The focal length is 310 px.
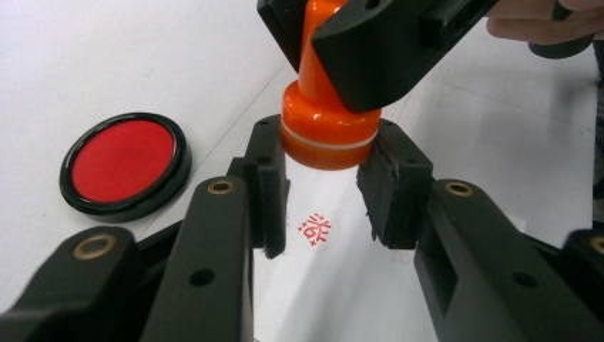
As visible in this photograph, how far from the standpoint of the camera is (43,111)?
0.211 m

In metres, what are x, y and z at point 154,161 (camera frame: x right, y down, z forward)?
(-0.081, -0.005, 0.170)

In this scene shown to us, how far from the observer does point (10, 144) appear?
0.642 ft

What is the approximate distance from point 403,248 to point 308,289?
0.227 ft

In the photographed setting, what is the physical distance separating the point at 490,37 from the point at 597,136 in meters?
0.105

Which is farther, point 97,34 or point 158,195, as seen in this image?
point 97,34

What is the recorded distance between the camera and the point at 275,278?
5.74 inches

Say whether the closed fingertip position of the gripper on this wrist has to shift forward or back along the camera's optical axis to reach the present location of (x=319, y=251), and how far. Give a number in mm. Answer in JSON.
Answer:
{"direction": "forward", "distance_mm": 45}

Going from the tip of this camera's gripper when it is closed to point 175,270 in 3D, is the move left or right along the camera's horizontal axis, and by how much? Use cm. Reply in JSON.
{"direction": "left", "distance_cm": 2.7}

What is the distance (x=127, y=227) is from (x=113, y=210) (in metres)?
0.013

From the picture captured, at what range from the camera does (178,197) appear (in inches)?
6.75

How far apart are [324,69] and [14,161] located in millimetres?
217

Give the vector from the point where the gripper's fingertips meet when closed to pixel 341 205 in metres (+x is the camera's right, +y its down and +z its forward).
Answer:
(0.016, 0.023, 0.058)

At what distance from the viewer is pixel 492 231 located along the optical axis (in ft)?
0.207

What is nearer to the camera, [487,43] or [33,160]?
[33,160]

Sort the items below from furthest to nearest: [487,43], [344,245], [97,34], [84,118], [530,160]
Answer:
[97,34]
[487,43]
[84,118]
[530,160]
[344,245]

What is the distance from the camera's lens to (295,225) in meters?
0.160

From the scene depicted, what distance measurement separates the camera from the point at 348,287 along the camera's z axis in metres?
0.143

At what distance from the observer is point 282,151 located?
0.088 m

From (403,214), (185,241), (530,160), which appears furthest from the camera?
(530,160)

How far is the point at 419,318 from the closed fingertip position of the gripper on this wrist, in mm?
88

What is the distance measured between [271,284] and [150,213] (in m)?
0.077

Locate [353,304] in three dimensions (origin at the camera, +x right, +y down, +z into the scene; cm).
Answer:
(2.3, 6.0, 13.9)

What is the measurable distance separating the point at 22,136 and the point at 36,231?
0.255ft

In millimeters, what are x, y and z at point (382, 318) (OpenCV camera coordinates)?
(35, 65, 135)

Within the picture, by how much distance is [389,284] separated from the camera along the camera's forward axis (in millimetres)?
143

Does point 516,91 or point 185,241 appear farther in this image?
point 516,91
